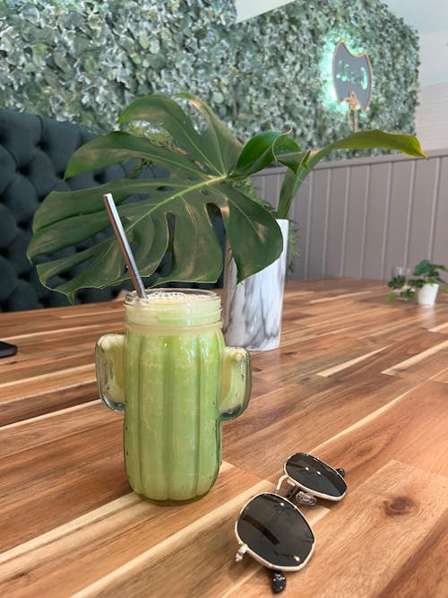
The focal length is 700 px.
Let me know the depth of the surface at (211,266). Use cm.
60.0cm.
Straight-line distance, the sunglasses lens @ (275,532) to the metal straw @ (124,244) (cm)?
19.9cm.
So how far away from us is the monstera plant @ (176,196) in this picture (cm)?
69.8cm.
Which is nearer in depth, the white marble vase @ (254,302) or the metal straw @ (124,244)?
The metal straw.
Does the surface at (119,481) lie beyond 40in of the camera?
No.
